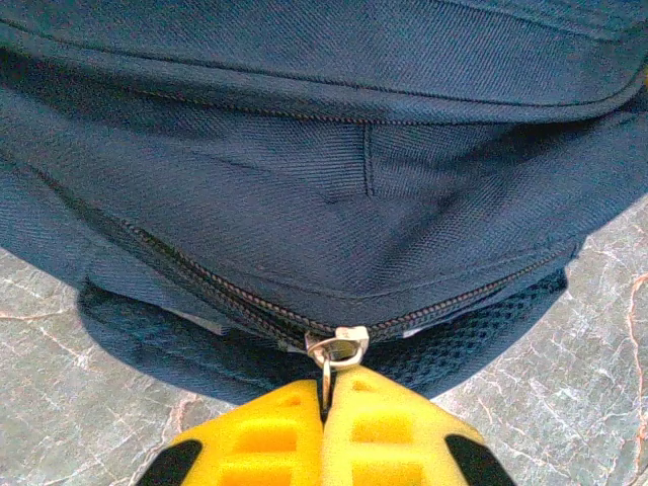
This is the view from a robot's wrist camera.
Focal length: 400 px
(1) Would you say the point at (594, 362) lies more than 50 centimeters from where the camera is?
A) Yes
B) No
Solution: B
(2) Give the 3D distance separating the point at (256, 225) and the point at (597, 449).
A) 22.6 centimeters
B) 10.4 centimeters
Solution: A
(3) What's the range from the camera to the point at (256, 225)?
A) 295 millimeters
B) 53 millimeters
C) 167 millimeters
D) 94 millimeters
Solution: D
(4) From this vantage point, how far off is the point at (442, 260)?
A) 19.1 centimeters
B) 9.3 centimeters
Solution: B
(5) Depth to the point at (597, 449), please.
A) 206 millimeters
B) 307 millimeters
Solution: A
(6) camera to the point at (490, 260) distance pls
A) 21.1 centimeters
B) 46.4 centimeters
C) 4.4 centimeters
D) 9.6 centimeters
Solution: D
